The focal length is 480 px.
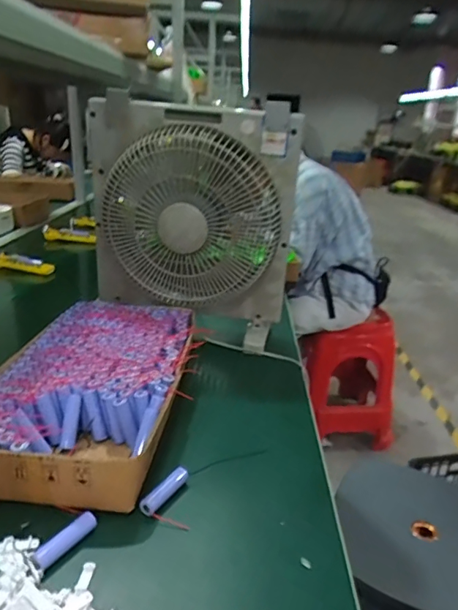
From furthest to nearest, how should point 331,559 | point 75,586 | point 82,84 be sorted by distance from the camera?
point 82,84
point 331,559
point 75,586

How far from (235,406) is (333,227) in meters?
1.05

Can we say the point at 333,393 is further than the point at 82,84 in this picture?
Yes

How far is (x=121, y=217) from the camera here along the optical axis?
0.85 meters

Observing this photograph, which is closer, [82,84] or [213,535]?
[213,535]

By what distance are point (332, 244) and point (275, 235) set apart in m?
0.81

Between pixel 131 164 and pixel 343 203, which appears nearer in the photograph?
pixel 131 164

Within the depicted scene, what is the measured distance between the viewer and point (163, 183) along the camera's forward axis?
806 mm

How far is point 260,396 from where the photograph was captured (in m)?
0.88

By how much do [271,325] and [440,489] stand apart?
456 mm

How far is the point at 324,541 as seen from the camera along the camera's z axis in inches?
19.38

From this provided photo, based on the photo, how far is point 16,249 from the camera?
153.0cm

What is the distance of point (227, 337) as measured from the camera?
3.260ft

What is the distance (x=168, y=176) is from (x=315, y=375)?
1.28m

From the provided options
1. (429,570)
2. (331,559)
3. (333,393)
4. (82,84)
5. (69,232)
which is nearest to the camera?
(331,559)

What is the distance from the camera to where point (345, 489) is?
90.4 centimetres

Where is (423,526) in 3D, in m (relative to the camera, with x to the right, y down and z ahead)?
(0.350, 0.399, 0.857)

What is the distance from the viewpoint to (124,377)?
0.64 meters

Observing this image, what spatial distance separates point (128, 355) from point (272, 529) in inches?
12.40

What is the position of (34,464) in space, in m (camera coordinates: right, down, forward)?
(-0.199, 0.163, 0.484)

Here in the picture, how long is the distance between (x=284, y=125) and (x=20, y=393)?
0.58 meters

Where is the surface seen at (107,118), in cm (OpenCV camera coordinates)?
(-20.5, -31.6, 80.4)

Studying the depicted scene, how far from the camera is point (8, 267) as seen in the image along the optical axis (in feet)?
4.19
